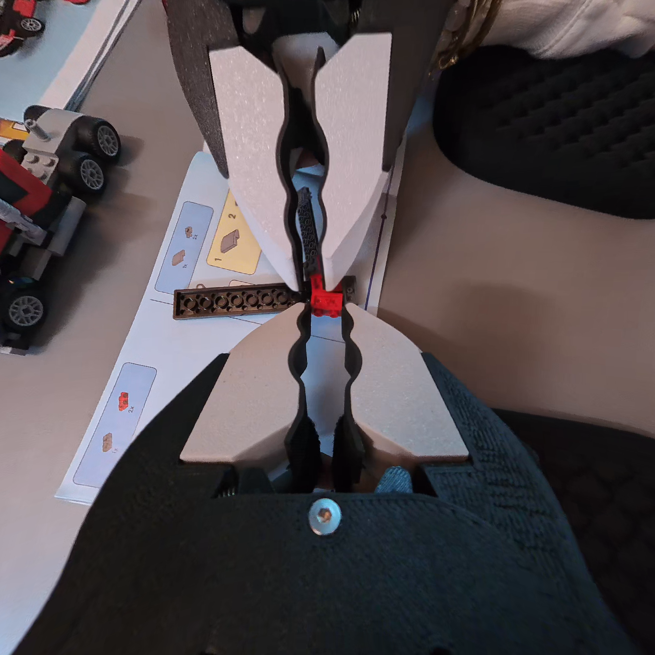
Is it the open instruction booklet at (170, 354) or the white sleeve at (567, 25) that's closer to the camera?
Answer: the open instruction booklet
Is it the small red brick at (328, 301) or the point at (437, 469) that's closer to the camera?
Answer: the point at (437, 469)
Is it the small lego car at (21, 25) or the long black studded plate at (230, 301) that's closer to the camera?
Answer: the long black studded plate
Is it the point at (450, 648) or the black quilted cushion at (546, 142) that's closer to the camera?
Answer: the point at (450, 648)
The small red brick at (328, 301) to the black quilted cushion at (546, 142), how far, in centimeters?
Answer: 17.3 cm
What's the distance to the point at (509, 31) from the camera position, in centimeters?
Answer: 16.7 cm
